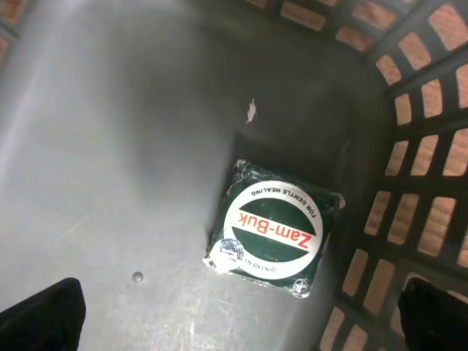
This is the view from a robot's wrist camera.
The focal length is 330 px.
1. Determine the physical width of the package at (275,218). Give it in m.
0.061
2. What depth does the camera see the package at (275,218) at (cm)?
18.1
